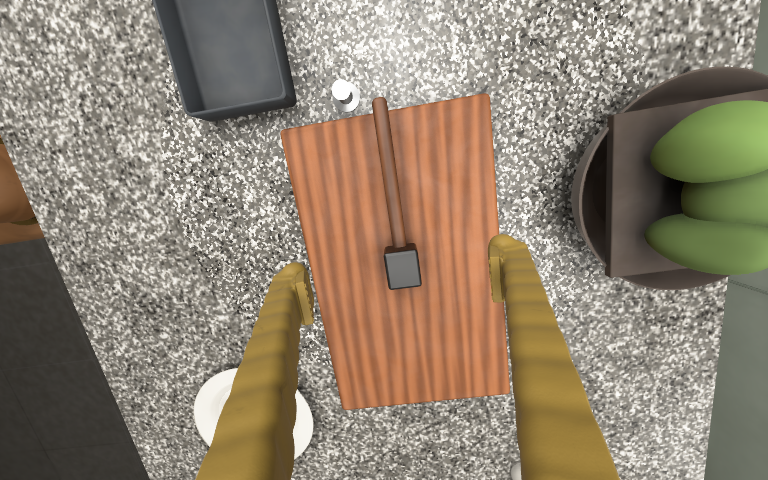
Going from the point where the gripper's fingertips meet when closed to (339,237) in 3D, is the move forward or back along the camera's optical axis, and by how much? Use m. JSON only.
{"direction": "forward", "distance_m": 0.237}

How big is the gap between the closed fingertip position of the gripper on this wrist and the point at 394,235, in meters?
0.21

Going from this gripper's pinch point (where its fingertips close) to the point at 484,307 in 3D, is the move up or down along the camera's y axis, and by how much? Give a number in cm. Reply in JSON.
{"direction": "down", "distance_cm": 8.9}

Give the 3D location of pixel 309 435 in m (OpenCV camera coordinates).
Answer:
(-0.148, 0.389, 0.568)

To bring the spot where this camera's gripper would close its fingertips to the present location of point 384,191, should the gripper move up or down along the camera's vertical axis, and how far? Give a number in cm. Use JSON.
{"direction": "up", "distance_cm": 10.2}

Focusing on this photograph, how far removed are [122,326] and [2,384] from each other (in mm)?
2302

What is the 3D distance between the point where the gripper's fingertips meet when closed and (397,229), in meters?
0.21

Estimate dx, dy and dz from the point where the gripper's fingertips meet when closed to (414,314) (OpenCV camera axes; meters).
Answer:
(0.042, 0.103, 0.263)

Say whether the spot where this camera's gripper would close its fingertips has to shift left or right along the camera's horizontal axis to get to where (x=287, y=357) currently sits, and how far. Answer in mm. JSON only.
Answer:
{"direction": "left", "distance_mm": 53}

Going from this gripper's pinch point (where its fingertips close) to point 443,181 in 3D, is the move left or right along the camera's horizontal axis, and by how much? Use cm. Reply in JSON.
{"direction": "right", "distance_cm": 8.1}

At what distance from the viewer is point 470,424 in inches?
22.22

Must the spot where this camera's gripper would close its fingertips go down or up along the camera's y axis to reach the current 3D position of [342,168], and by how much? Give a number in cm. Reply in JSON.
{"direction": "up", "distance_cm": 13.7}

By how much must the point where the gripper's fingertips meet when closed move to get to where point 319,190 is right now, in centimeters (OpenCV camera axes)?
(-11.3, -10.5, 22.1)

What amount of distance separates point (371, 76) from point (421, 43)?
0.278ft

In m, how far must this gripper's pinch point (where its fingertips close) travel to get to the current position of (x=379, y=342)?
0.32

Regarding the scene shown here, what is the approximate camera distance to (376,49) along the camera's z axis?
419 millimetres

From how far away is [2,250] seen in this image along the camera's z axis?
1.54 metres

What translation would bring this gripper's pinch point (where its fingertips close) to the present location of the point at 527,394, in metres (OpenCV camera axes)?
(0.029, 0.017, -0.153)

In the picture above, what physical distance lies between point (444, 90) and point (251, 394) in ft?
1.49

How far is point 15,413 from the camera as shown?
1.79 meters
